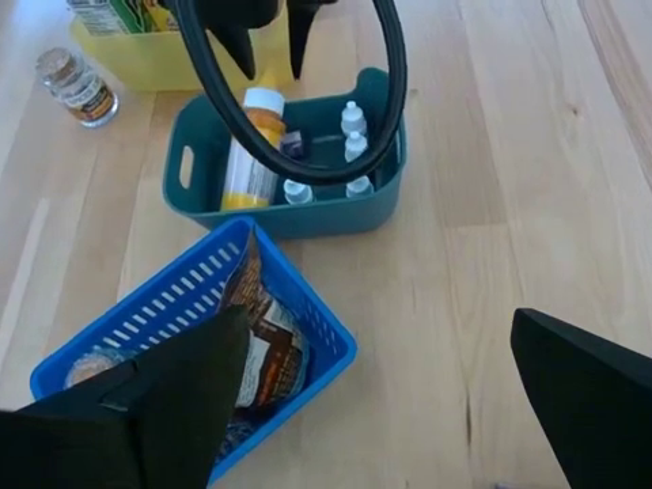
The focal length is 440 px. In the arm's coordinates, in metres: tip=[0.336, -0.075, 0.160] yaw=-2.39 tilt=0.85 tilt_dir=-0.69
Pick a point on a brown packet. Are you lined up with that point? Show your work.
Brown packet: pixel (277, 357)
Going straight down, the gripper lands at: (399, 415)
Gap right in the image ≈ -0.063 m
Gap up in the image ≈ 0.026 m
Image right, in the arm's axes = (cos(yaw), sin(yaw)) = (cos(-2.39), sin(-2.39)) = (-0.731, -0.683)
Image up, in the arm's axes = (-sin(yaw), cos(yaw)) = (0.683, -0.731)
Move = gap right × image right + gap up × image up = -0.063 × (-0.731, -0.683) + 0.026 × (0.683, -0.731) = (0.064, 0.024) m
Goal = tip + move = (0.336, -0.075) + (0.064, 0.024) = (0.400, -0.051) m
Distance to move = √(0.064² + 0.024²) = 0.068 m
Lined up (within 0.02 m)? 0.068 ≥ 0.02, so no
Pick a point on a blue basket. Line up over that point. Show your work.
Blue basket: pixel (173, 303)
Going straight down, the gripper lands at: (399, 415)
Gap right in the image ≈ -0.135 m
Gap up in the image ≈ 0.065 m
Image right, in the arm's axes = (cos(yaw), sin(yaw)) = (cos(-2.39), sin(-2.39)) = (-0.731, -0.683)
Image up, in the arm's axes = (-sin(yaw), cos(yaw)) = (0.683, -0.731)
Move = gap right × image right + gap up × image up = -0.135 × (-0.731, -0.683) + 0.065 × (0.683, -0.731) = (0.143, 0.045) m
Goal = tip + move = (0.336, -0.075) + (0.143, 0.045) = (0.479, -0.030) m
Distance to move = √(0.143² + 0.045²) = 0.150 m
Lined up to begin with (within 0.02 m)? 0.150 ≥ 0.02, so no
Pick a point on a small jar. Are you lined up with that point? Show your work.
Small jar: pixel (76, 86)
Going straight down, the gripper lands at: (399, 415)
Gap right in the image ≈ -0.251 m
Gap up in the image ≈ 0.260 m
Image right, in the arm's axes = (cos(yaw), sin(yaw)) = (cos(-2.39), sin(-2.39)) = (-0.731, -0.683)
Image up, in the arm's axes = (-sin(yaw), cos(yaw)) = (0.683, -0.731)
Move = gap right × image right + gap up × image up = -0.251 × (-0.731, -0.683) + 0.260 × (0.683, -0.731) = (0.361, -0.019) m
Goal = tip + move = (0.336, -0.075) + (0.361, -0.019) = (0.697, -0.094) m
Distance to move = √(0.361² + (-0.019)²) = 0.361 m
Lined up (within 0.02 m)? 0.361 ≥ 0.02, so no
